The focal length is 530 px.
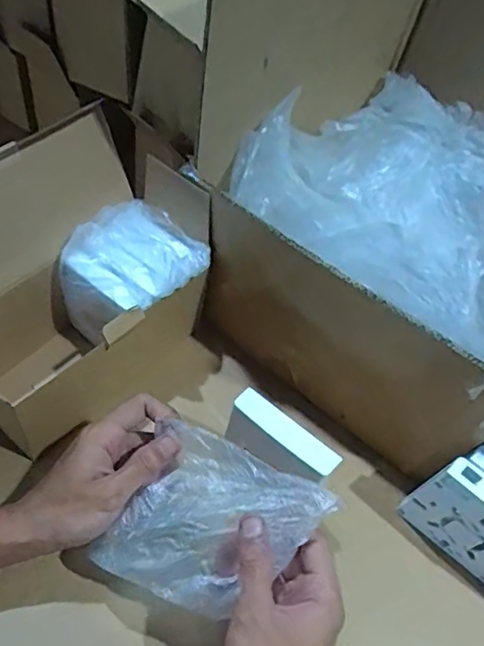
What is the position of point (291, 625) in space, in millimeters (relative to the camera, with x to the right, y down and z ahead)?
(28, 177, 293)

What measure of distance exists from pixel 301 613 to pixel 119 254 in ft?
1.014

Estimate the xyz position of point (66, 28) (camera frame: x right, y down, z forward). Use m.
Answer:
(-0.195, -0.311, 0.604)

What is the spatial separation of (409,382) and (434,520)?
0.117 m

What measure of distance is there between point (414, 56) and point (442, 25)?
32 mm

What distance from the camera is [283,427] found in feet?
1.283

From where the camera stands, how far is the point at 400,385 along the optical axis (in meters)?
0.426

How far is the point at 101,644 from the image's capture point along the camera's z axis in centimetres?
34.4

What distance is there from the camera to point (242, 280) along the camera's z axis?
0.482m

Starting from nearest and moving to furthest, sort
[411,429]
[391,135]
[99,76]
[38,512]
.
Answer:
1. [38,512]
2. [411,429]
3. [391,135]
4. [99,76]

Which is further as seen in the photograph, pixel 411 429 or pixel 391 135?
pixel 391 135

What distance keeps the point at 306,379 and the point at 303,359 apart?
0.020 m

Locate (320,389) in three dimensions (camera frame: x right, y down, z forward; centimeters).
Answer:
(6.6, 6.4, 48.7)

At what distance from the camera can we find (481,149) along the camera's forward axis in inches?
22.92

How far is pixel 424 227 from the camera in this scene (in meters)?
0.491

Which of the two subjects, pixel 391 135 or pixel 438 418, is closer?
pixel 438 418

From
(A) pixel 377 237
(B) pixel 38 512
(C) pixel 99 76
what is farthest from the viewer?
(C) pixel 99 76

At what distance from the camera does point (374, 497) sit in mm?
460

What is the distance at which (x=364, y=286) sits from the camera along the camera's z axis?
40.0 cm

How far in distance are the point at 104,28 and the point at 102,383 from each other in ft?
1.291

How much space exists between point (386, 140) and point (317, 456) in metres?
0.269

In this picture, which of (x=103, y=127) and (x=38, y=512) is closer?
(x=38, y=512)

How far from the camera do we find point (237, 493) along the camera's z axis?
13.71 inches
